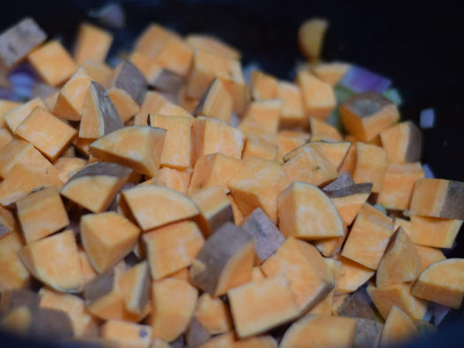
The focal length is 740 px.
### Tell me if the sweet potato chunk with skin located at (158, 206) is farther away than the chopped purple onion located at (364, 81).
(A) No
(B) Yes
(A) No

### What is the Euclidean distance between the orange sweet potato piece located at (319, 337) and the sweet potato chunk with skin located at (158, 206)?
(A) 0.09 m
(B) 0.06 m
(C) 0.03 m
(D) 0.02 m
(B) 0.06 m

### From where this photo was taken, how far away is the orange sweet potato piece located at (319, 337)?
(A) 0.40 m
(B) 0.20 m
(B) 0.20 m

